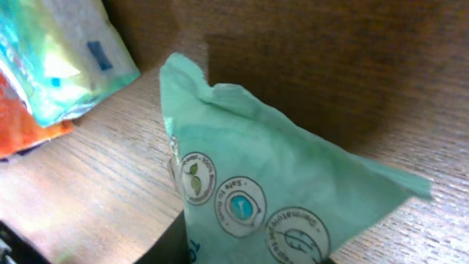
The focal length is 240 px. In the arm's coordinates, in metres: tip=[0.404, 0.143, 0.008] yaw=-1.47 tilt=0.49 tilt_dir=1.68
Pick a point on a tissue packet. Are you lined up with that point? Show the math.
Tissue packet: at (67, 65)
Where the gripper would land: (249, 194)
Error right in the image ≈ -0.068 m
Error up in the image ≈ 0.055 m
Image right, in the arm's axes = (cos(yaw), sin(yaw)) = (cos(-1.47), sin(-1.47)) = (0.101, -0.995)
Image up, in the arm's axes = (-sin(yaw), cos(yaw)) = (0.995, 0.101)
Move = error right * image right + error up * image up = -0.068 * (0.101, -0.995) + 0.055 * (0.995, 0.101) = (0.048, 0.073) m
Target = tip + move = (0.404, 0.143) + (0.048, 0.073) = (0.452, 0.216) m
Length of the move = sqrt(0.048^2 + 0.073^2) = 0.087 m
Lined up (within 0.02 m)? 0.087 >= 0.02, so no
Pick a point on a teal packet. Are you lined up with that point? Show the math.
Teal packet: at (286, 195)
Where the gripper would land: (249, 194)
Error right in the image ≈ 0.023 m
Error up in the image ≈ 0.031 m
Image right, in the arm's axes = (cos(yaw), sin(yaw)) = (cos(-1.47), sin(-1.47)) = (0.101, -0.995)
Image up, in the arm's axes = (-sin(yaw), cos(yaw)) = (0.995, 0.101)
Move = error right * image right + error up * image up = 0.023 * (0.101, -0.995) + 0.031 * (0.995, 0.101) = (0.033, -0.020) m
Target = tip + move = (0.404, 0.143) + (0.033, -0.020) = (0.437, 0.123) m
Length of the move = sqrt(0.033^2 + (-0.020)^2) = 0.039 m
Lined up (within 0.02 m)? 0.039 >= 0.02, so no
